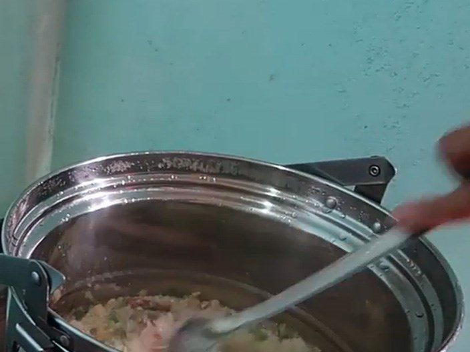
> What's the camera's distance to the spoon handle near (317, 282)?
The depth is 0.588 m.
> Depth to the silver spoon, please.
I'd estimate 0.606 m.
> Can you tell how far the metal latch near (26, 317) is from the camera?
I'd estimate 0.508 m.
